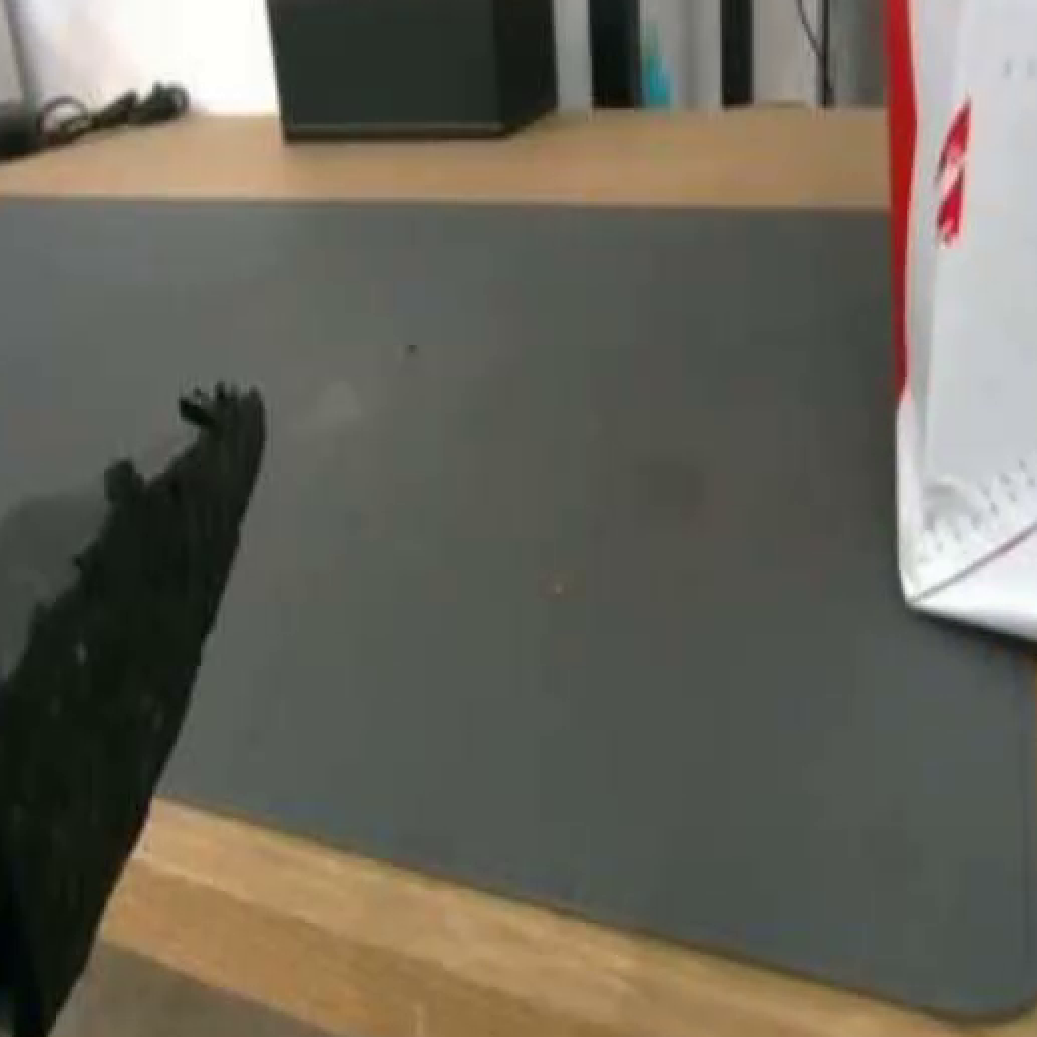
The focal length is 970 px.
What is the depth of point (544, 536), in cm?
30.2
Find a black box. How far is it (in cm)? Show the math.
Location: (410, 49)
Opposite edges: (273, 64), (553, 44)
Apparent span = √((553 - 273)² + (64 - 44)²) = 281 px
True span ≈ 23.1 cm
Depth = focal length × true span / apparent span = 970 × 23.1 / 281 = 79.7 cm
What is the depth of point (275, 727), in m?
0.24
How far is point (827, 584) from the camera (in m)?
0.27
